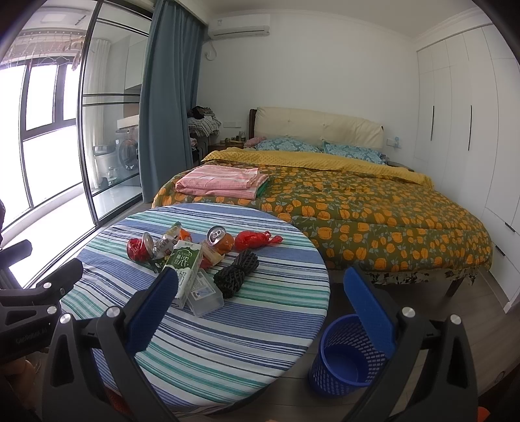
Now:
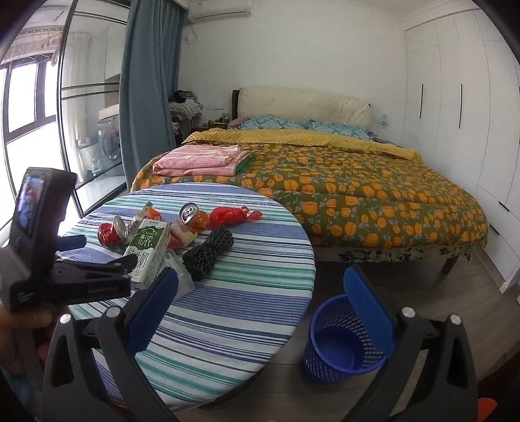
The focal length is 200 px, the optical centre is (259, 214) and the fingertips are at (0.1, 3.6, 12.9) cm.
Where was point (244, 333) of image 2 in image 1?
[269, 344]
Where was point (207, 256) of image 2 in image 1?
[237, 277]
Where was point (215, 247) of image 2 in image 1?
[243, 268]
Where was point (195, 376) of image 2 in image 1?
[225, 380]
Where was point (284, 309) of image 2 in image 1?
[304, 324]
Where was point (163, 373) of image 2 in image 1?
[196, 378]
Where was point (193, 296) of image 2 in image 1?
[223, 312]
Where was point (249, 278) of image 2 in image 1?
[273, 297]
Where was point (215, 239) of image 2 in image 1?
[243, 262]
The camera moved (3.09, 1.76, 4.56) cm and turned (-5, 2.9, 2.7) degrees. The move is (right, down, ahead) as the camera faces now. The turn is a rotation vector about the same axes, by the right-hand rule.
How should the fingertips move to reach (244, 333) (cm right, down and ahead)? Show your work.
In image 1: (269, 344)
Lens distortion: too large to triangulate
Estimated depth ≈ 23.3 cm
Right of the camera ≈ -2.0 cm
Down from the camera ≈ 15.9 cm
Offset = (right, down, depth) − fingertips = (-2.0, 15.9, 23.3) − (0.1, 3.6, 12.9) = (-2.1, 12.3, 10.4) cm
Between the fingers? no
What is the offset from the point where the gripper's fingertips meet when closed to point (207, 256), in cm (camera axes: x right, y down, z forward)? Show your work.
In image 1: (237, 277)
Lens distortion: small
Corrected for the turn = (237, 277) rotated by (5, -2.9, -2.7) degrees = (230, 260)
Shift in x = 230 − 207 = 23 px
Pixels from centre = 230 − 259 = -29 px
Depth = (focal length × move right − pixels from centre × move ahead) / shift = (200 × 3.09 − (-29) × 4.56) / 23 = (618 − (-132.24)) / 23 = 750.24 / 23 = 32.6 cm
Right of the camera ≈ -8.9 cm
Down from the camera ≈ 7.1 cm
Offset = (right, down, depth) − fingertips = (-8.9, 7.1, 32.6) − (0.1, 3.6, 12.9) = (-9.0, 3.5, 19.7) cm
Between the fingers? no
